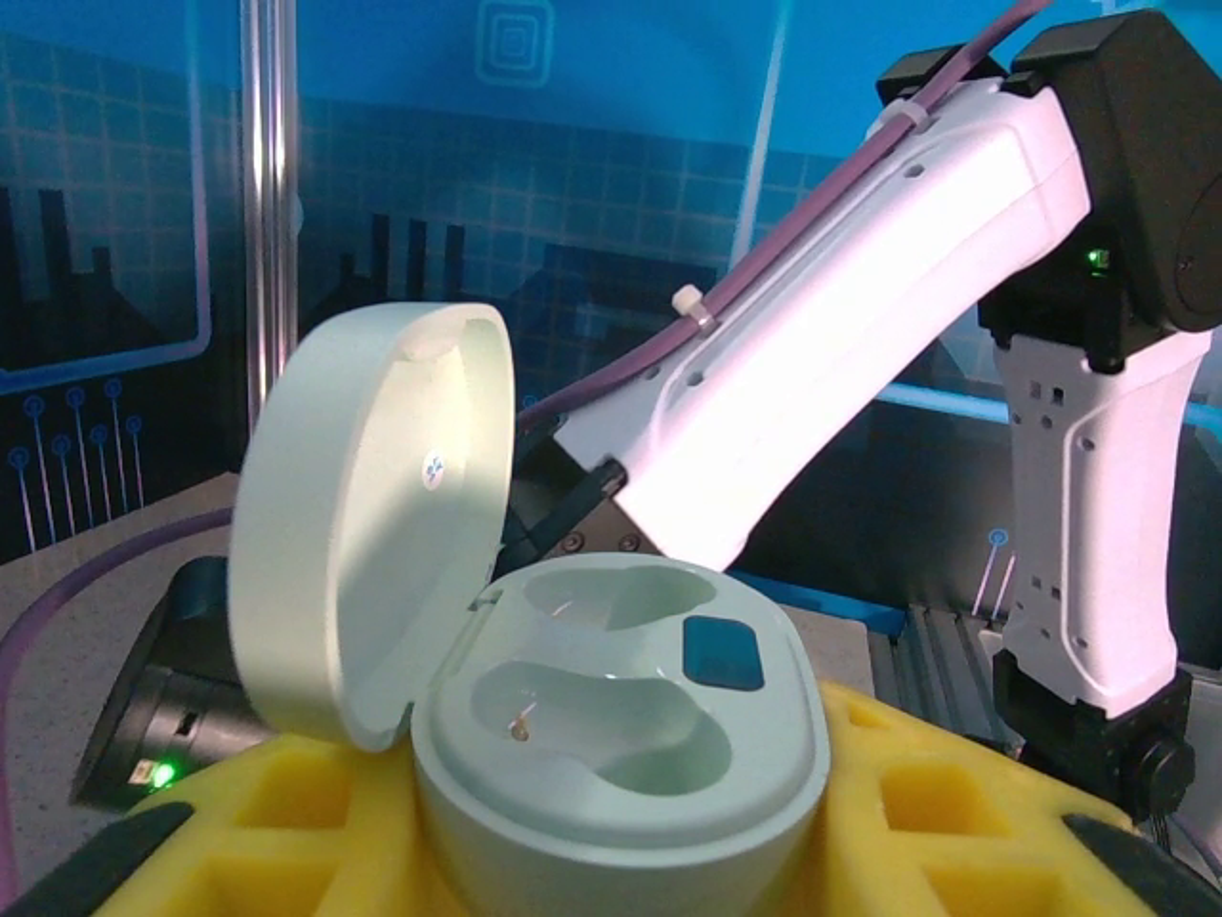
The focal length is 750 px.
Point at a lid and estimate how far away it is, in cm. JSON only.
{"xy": [379, 457], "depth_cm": 9.0}
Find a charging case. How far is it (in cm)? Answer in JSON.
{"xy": [608, 711], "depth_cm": 8.0}
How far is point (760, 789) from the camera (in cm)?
6.8
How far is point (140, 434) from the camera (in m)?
0.71
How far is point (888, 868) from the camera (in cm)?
6.2
